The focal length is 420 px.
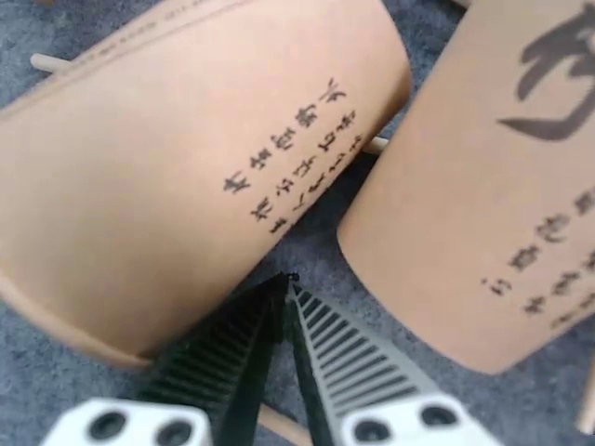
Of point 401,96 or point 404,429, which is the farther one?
point 401,96

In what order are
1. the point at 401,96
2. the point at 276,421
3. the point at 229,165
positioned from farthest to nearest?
the point at 276,421 → the point at 401,96 → the point at 229,165

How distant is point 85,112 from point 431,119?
65 mm

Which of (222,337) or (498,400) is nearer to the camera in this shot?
(222,337)

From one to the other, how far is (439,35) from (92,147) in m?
0.11

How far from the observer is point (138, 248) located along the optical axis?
0.08 meters

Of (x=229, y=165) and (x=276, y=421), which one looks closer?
(x=229, y=165)

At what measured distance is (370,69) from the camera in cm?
9.3

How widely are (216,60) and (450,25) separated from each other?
92mm

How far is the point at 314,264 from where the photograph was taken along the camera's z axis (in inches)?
5.34

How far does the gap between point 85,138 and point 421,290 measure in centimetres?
7.0

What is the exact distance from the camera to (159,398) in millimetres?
77

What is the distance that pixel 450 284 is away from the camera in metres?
0.08

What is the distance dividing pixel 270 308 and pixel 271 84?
0.191 ft

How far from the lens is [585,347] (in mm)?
122

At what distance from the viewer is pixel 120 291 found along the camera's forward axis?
81 millimetres

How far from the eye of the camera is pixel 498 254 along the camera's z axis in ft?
0.25

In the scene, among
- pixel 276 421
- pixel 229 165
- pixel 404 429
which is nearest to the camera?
pixel 404 429

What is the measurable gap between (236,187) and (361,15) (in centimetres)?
4.5

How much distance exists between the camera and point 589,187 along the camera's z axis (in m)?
0.07

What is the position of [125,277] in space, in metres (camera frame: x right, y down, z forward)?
(-0.033, 0.010, 0.081)

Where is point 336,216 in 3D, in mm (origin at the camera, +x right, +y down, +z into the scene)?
(13, -2, 136)

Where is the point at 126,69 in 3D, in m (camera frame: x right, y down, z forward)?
(-0.032, -0.029, 0.079)
